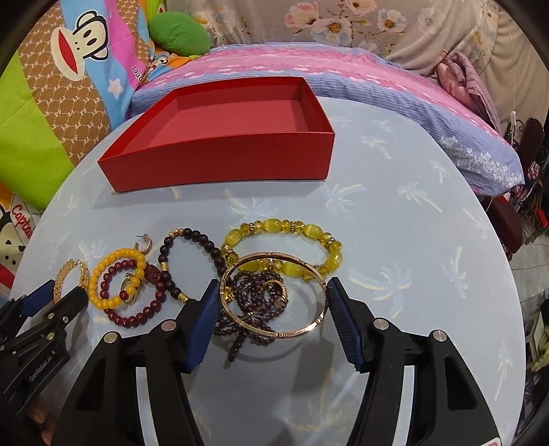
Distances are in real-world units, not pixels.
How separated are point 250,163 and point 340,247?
0.103 meters

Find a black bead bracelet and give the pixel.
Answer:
(193, 263)

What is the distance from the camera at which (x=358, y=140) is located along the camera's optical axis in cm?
24.4

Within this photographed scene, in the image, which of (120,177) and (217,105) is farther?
(217,105)

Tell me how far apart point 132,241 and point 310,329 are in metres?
0.161

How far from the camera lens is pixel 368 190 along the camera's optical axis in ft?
0.615

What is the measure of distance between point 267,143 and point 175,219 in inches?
3.97

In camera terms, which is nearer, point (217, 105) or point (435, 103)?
point (217, 105)

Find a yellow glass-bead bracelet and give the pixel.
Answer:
(284, 243)

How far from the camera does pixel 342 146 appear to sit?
233mm

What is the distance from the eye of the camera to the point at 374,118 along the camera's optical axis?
294mm

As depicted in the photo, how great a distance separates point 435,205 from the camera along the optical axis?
6.96 inches

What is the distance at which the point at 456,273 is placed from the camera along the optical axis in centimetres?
13.1

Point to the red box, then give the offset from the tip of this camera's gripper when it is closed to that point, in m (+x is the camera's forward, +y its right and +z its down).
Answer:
(223,137), offset (0.026, -0.043, -0.112)

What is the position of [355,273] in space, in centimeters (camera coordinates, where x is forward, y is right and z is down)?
(13.9, 5.6, 3.0)

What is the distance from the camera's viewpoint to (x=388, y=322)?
0.232ft

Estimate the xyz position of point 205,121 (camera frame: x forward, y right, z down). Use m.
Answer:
(0.286, -0.108, -0.169)

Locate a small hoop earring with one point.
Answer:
(145, 243)

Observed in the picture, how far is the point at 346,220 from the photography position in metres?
0.167

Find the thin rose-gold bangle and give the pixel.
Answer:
[275, 295]

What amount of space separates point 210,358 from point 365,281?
4.46 inches

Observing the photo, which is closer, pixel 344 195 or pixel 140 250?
pixel 140 250
